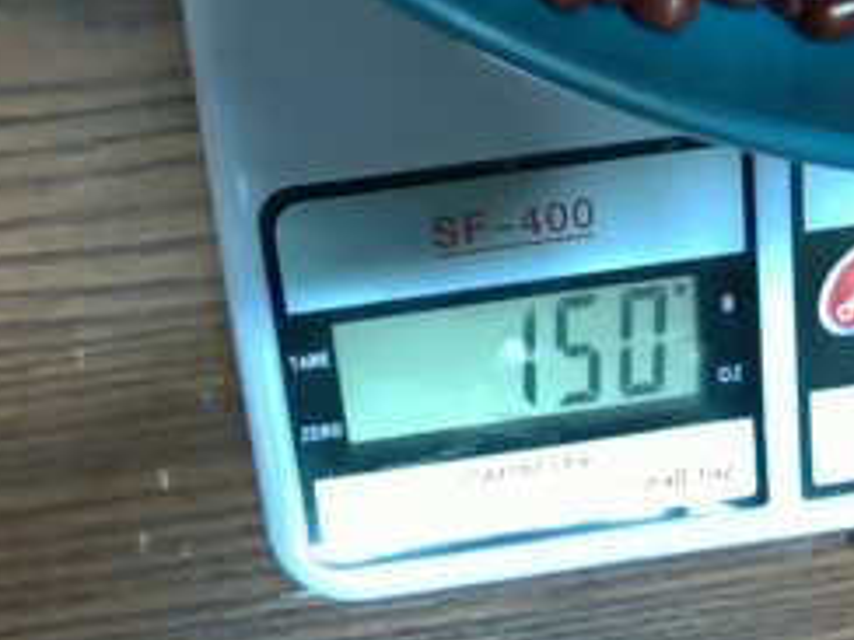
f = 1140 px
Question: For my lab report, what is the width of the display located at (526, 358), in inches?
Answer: About 0.7 inches

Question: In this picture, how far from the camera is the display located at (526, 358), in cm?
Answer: About 16.2 centimetres

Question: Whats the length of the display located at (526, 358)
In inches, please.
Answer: About 2.0 inches

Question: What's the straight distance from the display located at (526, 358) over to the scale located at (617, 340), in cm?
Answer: About 1.3 centimetres

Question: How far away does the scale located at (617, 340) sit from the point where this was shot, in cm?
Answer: About 16.3 centimetres

